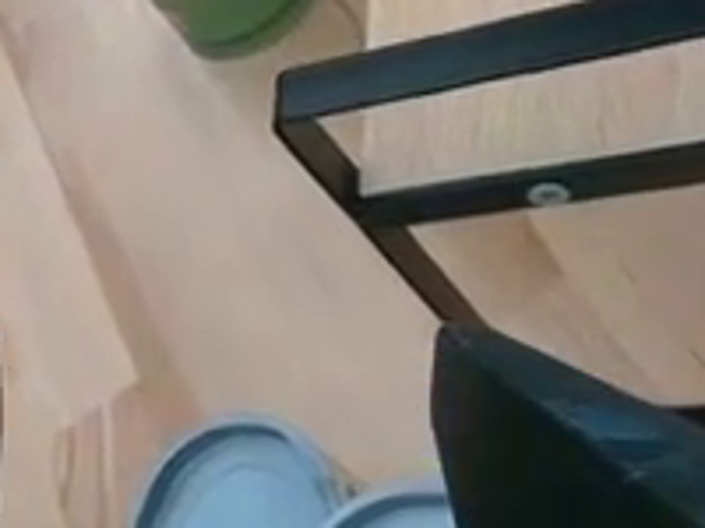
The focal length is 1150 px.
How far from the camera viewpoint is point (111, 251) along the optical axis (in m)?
0.442

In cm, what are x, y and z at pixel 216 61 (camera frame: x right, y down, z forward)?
(-5.6, -8.3, 46.3)

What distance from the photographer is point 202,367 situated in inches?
15.80

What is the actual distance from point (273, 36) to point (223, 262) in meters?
0.099

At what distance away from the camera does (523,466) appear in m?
0.093

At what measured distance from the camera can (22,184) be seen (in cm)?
47.8

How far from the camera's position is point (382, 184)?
0.222 metres

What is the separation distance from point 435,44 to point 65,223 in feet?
0.992

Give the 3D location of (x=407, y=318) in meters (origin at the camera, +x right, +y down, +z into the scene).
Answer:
(0.016, 0.017, 0.380)

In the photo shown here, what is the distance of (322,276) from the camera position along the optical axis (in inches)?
15.71

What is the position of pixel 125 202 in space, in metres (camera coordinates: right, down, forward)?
(-0.091, -0.025, 0.450)

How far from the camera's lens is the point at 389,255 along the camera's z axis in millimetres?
236

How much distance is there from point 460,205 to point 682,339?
144mm

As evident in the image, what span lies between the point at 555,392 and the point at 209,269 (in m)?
0.332

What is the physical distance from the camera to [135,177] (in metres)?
0.453

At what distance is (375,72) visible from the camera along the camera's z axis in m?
0.190

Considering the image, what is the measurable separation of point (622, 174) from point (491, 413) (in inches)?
4.64
